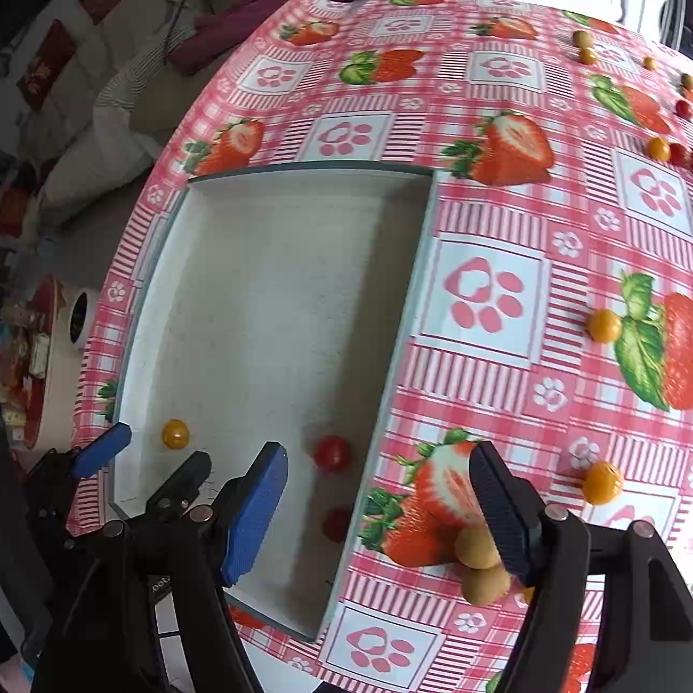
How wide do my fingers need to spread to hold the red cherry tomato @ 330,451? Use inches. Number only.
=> 0.8
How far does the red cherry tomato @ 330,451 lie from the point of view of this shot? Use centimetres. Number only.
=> 17.6
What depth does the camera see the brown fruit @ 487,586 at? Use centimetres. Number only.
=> 13.5
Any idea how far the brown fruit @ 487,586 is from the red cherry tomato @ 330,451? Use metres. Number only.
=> 0.114
